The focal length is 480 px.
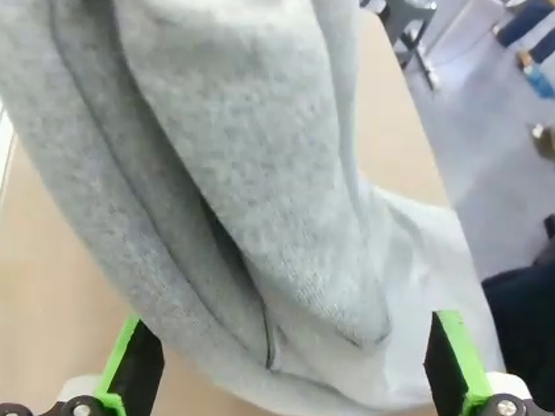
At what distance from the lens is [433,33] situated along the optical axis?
2899mm

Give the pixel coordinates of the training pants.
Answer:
(218, 99)

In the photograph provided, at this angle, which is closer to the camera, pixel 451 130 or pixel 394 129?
pixel 394 129

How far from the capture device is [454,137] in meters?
2.321

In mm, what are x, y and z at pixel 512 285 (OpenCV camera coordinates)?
(327, 110, 607)

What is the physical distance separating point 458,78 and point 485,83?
0.856ft

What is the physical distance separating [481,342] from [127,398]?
0.554 m

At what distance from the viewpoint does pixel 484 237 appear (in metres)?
2.008

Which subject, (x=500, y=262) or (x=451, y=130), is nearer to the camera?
(x=500, y=262)

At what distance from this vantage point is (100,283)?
443mm

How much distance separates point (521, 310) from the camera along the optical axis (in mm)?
568

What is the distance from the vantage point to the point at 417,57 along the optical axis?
2.564 m

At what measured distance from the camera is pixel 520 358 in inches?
21.54

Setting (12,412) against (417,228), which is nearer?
(12,412)

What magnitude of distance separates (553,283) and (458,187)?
1.670m

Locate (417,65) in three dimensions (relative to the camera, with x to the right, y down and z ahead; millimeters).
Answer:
(790, -809, 2541)

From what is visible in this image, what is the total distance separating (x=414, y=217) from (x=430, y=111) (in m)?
1.896

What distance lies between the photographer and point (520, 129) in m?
2.634
